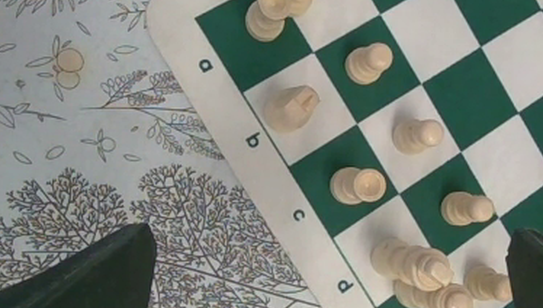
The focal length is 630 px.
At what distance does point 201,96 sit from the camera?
268 mm

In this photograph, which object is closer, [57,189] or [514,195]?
[57,189]

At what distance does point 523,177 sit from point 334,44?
0.367ft

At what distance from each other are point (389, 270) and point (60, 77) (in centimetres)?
15.8

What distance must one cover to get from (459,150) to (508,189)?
0.105ft

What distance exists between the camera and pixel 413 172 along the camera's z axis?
0.922ft

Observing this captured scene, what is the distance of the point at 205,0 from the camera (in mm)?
271

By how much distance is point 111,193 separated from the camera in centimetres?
26.0

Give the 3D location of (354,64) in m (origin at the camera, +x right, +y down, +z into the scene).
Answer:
(0.037, -0.039, 0.269)

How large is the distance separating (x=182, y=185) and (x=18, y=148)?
2.52 inches

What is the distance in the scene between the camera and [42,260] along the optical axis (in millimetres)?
254

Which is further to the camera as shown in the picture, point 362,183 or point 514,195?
point 514,195

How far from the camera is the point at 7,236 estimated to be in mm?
252

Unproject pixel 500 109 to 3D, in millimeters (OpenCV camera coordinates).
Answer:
(110, -21, 290)

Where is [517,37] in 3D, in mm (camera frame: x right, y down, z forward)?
(121, -57, 294)

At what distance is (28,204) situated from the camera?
25.4 centimetres

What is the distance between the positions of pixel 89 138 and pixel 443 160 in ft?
0.507

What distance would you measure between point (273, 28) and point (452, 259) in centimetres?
13.2

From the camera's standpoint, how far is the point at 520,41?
0.965 ft

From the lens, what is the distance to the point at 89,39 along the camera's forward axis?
0.859 feet
